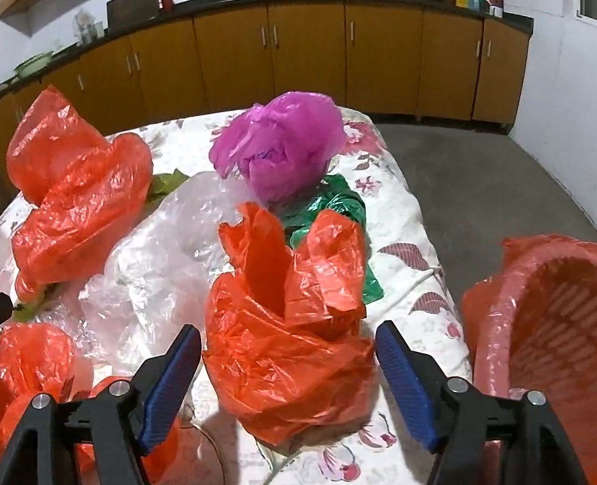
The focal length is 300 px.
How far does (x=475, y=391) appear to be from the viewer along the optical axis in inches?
2.61

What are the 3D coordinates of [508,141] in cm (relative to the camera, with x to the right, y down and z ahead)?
(135.9, -65.8, 148.1)

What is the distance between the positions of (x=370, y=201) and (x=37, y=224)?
23.7 cm

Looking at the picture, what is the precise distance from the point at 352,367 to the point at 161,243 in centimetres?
11.9

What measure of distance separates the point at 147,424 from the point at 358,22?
1626 mm

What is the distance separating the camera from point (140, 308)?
0.129 m

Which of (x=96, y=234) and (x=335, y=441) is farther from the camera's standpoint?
(x=96, y=234)

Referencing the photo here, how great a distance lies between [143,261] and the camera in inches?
5.60

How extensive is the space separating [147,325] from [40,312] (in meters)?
0.106

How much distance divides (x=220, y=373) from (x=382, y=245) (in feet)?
0.433

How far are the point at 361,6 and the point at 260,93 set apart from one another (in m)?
0.723

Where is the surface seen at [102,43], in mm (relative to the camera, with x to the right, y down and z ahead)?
(-1085, -1130, 1106)

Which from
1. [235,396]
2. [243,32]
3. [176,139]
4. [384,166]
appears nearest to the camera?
[235,396]

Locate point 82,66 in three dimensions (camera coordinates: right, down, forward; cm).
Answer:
(-126.2, -105.8, 116.8)

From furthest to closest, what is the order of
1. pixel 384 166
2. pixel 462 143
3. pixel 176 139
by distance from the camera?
pixel 462 143 > pixel 176 139 > pixel 384 166

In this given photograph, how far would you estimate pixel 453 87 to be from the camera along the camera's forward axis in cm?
137.0

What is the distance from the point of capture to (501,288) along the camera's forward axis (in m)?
0.156

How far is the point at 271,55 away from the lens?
129.2 cm

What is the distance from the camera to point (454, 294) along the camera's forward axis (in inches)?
29.65

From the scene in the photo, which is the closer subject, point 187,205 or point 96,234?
point 96,234

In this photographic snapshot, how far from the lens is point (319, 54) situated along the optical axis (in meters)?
1.293

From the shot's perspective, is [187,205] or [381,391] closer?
[381,391]

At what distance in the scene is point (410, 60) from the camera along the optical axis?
128.9 cm
